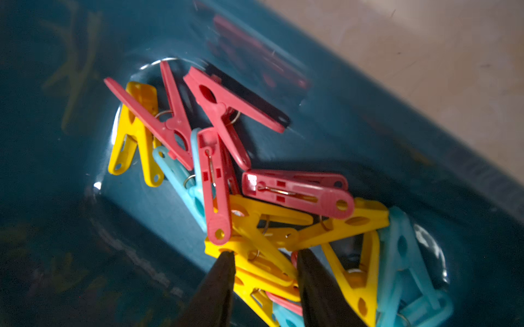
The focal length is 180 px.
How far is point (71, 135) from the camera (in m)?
0.104
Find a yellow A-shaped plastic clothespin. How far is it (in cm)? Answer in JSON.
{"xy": [357, 283], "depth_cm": 10.2}
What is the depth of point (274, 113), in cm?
10.5
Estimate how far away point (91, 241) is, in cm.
12.2
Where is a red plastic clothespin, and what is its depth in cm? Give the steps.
Location: (213, 166)
Opposite edges: (202, 187), (227, 184)
Size in pixels = √((227 − 202)² + (187 − 184)²) = 25 px
True size ≈ 1.4 cm
Depth = focal length × true size / size in pixels = 180 × 1.4 / 25 = 10.1 cm
